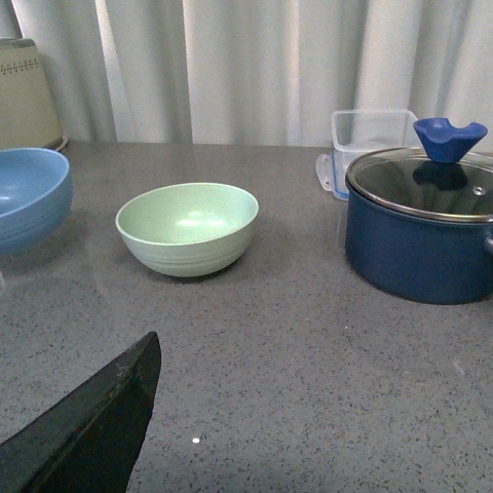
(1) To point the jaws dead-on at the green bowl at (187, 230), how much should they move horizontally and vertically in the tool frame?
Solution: Shift 11.9 cm left and 13.6 cm down.
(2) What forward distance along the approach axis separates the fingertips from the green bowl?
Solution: The green bowl: 32.5 cm.
